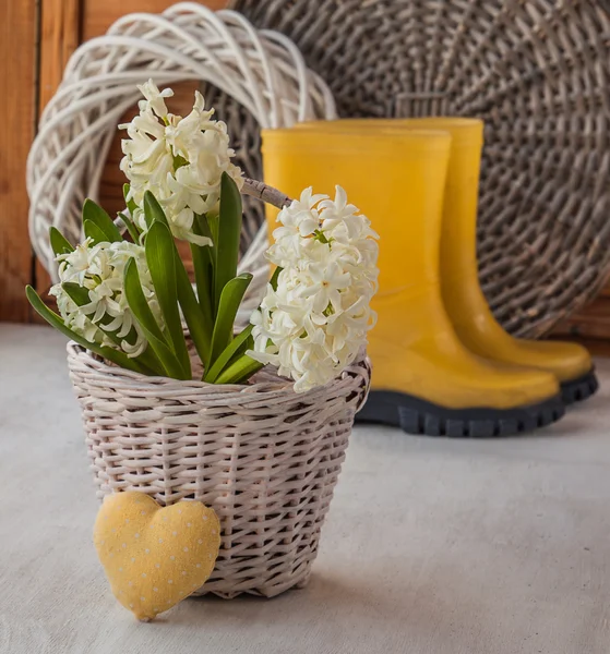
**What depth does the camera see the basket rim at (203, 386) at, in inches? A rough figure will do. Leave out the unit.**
35

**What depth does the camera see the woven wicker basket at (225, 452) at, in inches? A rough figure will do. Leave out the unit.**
36

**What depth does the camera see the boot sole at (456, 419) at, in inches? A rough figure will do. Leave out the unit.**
52

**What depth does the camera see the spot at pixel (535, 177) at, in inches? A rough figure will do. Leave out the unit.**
63

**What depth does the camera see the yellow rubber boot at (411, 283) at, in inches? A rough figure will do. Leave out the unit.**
53

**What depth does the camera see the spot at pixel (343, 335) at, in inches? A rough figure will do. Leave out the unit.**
34

